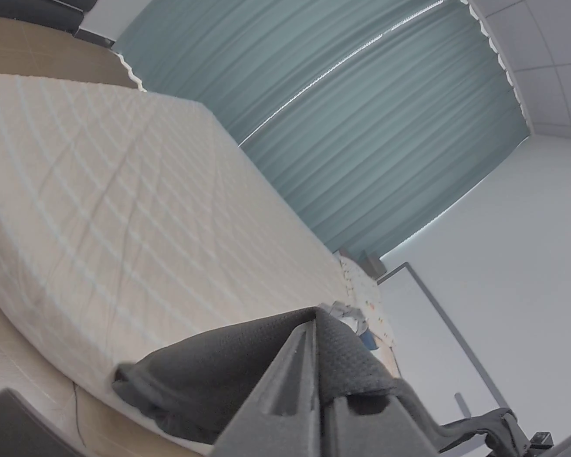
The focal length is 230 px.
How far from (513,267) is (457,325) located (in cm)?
53.1

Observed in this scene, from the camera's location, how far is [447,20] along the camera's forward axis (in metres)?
1.170

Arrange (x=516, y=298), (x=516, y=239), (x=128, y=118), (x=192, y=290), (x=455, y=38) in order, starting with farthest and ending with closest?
1. (x=455, y=38)
2. (x=516, y=239)
3. (x=516, y=298)
4. (x=128, y=118)
5. (x=192, y=290)

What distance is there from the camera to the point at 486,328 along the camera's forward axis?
90.9 centimetres

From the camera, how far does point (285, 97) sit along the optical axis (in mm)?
1645

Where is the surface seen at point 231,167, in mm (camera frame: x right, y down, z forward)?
(-295, -322, 1187)

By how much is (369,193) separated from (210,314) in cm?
176.3

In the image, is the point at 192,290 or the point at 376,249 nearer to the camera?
the point at 192,290

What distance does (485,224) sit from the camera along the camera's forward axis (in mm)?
1390

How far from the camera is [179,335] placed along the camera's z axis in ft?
1.341

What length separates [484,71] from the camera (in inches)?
51.39

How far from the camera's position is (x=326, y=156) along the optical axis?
181.7 centimetres

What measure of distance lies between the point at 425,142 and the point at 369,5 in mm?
1297

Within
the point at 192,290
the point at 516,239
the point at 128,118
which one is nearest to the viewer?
the point at 192,290

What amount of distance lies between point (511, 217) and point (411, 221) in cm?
92.8

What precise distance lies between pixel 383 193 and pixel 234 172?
1.364 metres

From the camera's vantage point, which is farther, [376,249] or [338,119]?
[376,249]

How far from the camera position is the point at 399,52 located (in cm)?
138.4

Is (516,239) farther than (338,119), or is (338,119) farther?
(338,119)

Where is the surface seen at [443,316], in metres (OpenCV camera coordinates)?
(0.984, 0.588, 1.189)

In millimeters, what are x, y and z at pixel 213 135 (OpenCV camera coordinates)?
(-434, -532, 1249)

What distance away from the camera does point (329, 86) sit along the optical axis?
1577 millimetres

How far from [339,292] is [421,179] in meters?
1.338
